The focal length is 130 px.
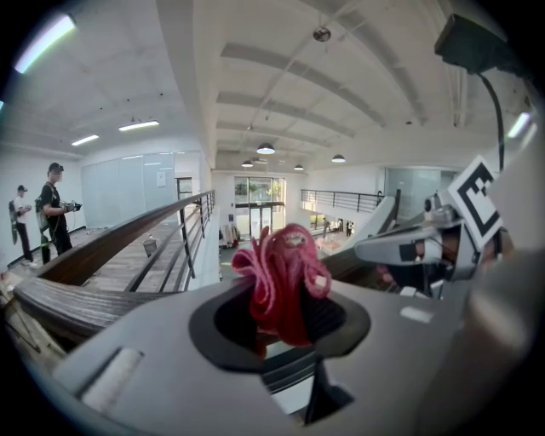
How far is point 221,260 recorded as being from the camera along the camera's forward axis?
6.102 m

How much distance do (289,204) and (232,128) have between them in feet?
18.636

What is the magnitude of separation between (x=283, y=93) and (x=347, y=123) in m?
2.823

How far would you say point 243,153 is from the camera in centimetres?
673.3

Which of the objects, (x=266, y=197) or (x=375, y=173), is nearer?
(x=375, y=173)

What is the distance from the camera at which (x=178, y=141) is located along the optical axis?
11.445ft

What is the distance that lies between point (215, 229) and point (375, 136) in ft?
21.538

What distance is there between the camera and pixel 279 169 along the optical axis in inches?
268.73

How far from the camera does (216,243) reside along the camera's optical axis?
7.618ft

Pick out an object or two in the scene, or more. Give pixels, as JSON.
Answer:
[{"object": "cloth", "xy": [283, 274]}, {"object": "rail", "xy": [82, 285]}]

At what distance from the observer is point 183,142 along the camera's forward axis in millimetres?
3611

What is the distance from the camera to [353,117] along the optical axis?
340.6 cm

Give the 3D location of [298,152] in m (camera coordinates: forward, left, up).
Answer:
(6.796, -1.403, 3.337)

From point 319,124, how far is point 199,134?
3.898m

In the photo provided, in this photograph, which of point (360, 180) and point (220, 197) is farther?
point (220, 197)

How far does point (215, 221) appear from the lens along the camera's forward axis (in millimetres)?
3772

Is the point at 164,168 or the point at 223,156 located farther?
the point at 223,156

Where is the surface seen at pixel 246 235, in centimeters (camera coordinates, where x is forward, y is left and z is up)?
(813.4, 176.7, -155.0)
